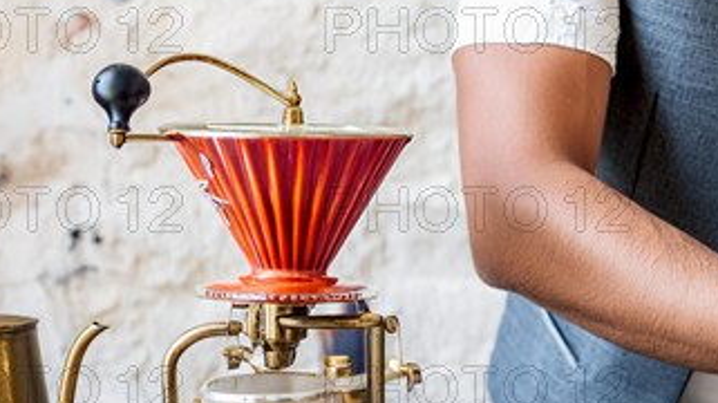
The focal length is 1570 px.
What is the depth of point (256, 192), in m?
1.09
